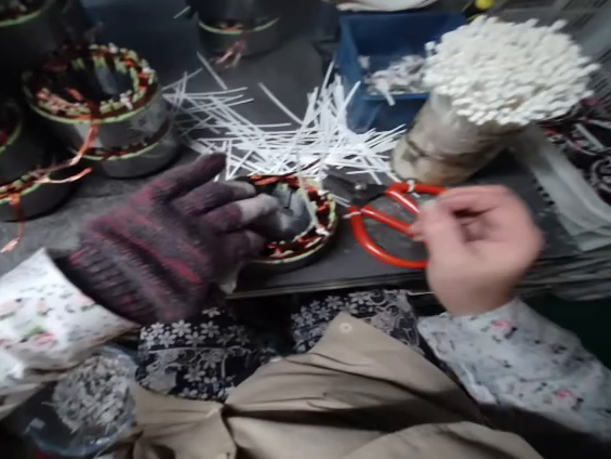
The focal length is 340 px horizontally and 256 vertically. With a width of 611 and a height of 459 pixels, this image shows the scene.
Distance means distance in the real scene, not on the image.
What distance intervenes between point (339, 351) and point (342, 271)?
0.561 ft

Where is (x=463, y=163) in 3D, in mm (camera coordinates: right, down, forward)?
(139, -79, 346)

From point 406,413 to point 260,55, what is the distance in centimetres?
60.1

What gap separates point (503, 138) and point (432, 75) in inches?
3.66

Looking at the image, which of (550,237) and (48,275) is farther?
(550,237)

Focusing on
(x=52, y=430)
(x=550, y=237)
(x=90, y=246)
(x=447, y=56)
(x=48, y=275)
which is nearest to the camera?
(x=48, y=275)

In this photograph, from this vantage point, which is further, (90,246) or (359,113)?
(359,113)

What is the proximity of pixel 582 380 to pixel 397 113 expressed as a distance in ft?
1.144

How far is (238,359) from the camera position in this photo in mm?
409

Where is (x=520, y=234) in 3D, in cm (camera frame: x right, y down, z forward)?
(12.3, 0.5, 22.6)

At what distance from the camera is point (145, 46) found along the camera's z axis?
0.516 metres

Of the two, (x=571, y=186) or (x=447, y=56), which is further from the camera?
(x=571, y=186)

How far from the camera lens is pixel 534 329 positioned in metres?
0.247

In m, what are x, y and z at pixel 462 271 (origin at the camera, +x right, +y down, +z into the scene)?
(0.094, 0.035, 0.229)

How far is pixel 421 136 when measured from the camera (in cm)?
33.9

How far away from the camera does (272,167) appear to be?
1.247 feet

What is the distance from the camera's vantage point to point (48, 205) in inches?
12.71

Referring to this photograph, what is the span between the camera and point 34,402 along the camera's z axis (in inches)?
25.96

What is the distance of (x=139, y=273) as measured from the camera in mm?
167

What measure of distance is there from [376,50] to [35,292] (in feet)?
1.792

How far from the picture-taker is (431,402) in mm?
342

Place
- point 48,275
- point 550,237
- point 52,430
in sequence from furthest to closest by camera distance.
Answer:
point 52,430, point 550,237, point 48,275

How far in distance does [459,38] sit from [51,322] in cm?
36.4
